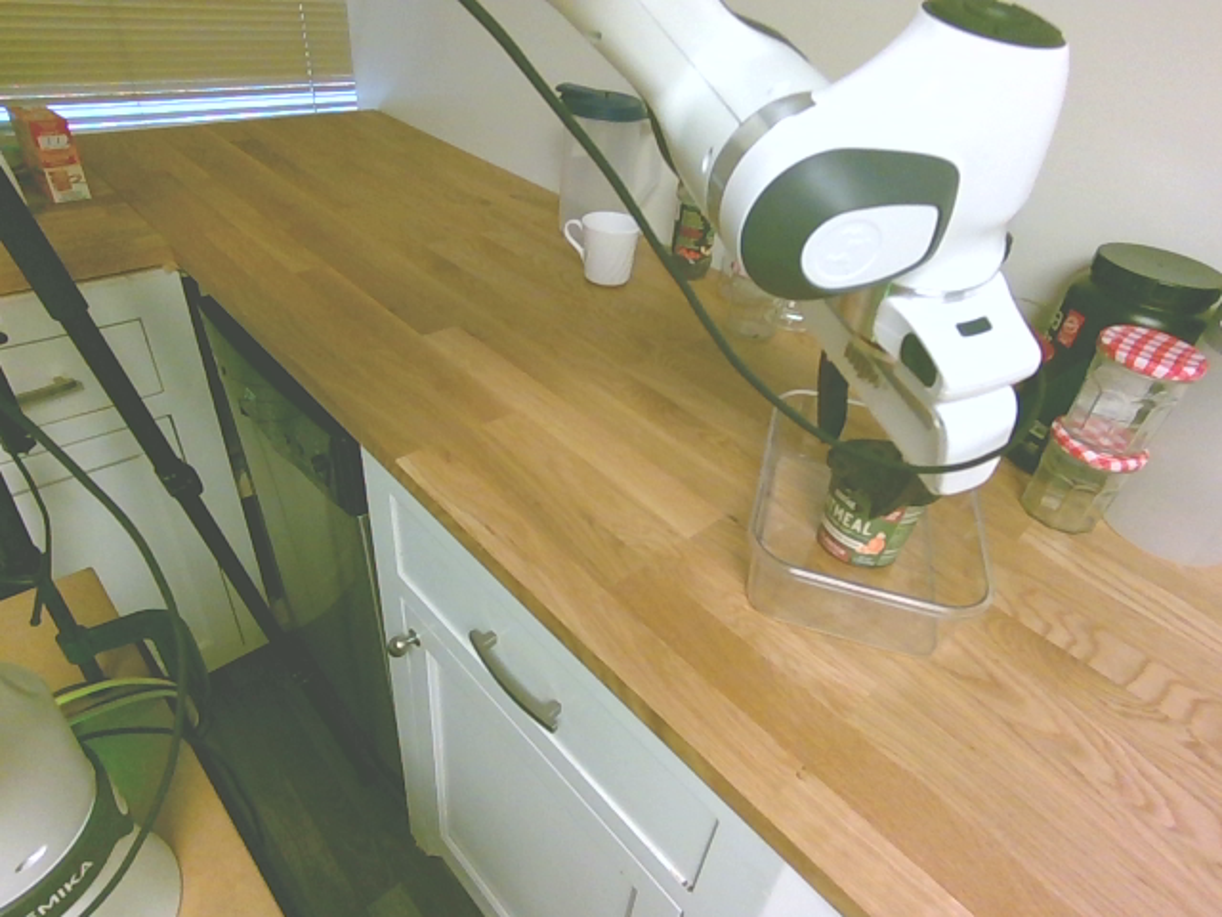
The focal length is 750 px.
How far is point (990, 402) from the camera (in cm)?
42.8
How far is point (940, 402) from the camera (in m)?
0.431
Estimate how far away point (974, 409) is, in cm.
42.7
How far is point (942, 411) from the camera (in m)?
0.432
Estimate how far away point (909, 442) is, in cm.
48.7
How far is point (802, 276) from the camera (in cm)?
36.8
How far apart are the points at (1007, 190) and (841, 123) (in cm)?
10.0
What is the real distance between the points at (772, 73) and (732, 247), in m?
0.089
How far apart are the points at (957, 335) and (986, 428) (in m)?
0.059
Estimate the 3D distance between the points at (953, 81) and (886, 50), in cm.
3.5
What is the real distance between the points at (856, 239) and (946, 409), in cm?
13.0
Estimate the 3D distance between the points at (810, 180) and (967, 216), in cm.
10.2
